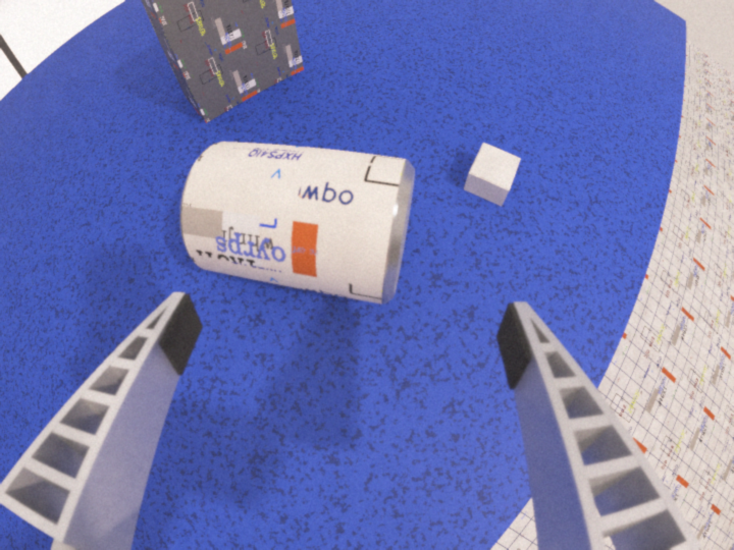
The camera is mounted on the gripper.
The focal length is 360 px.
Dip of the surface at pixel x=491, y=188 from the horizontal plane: 89°
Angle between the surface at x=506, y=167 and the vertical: 90°
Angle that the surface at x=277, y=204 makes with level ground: 24°
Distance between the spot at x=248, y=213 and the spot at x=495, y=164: 6 inches
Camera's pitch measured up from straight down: 24°
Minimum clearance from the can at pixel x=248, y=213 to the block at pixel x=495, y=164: 2 inches
